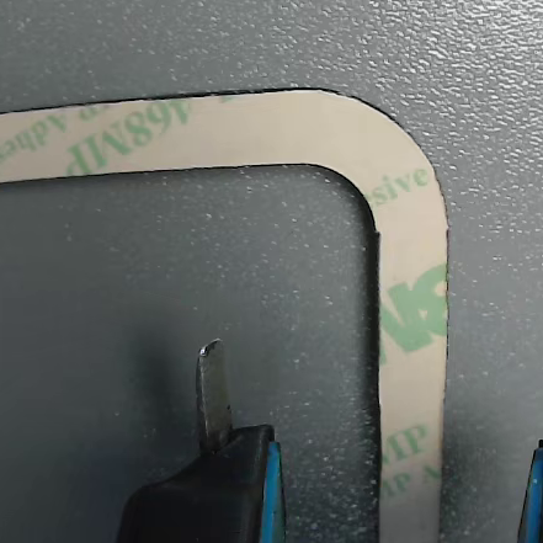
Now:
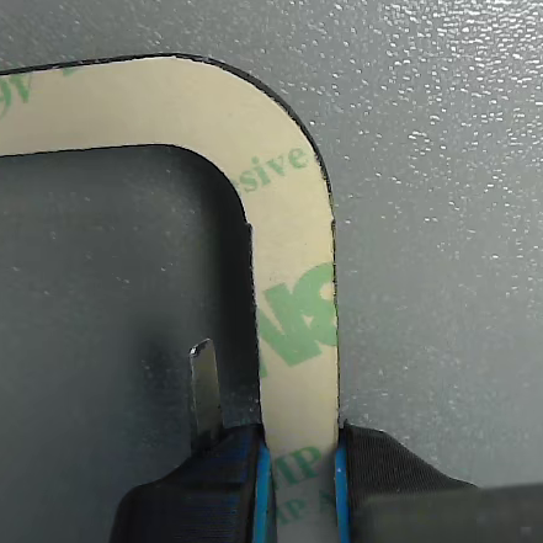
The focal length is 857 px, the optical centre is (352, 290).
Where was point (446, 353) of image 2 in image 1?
[525, 359]
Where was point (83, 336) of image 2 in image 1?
[185, 320]
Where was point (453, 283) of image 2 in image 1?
[538, 293]
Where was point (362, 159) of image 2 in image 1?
[469, 171]
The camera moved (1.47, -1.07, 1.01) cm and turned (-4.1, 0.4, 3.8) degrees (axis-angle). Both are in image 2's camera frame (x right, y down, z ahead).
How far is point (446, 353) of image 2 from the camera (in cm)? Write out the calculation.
Match in image 1: (525, 359)
Lens distortion: small
With the camera's turn undone = (525, 359) rotated by (4.1, -0.4, -3.8) degrees = (520, 286)
Parallax in x = 520 − 446 = 74 px
Pixels from centre = 520 − 352 = 168 px
Depth = (focal length × move right − pixels from centre × move ahead) ÷ parallax = (857 × 1.47 − 168 × 1.01) ÷ 74 = (1259.79 − 169.68) ÷ 74 = 1090.11 ÷ 74 = 14.7 cm
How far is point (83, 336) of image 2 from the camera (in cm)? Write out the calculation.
Match in image 1: (185, 320)
Lens distortion: too large to triangulate
Estimated depth ≈ 13.3 cm
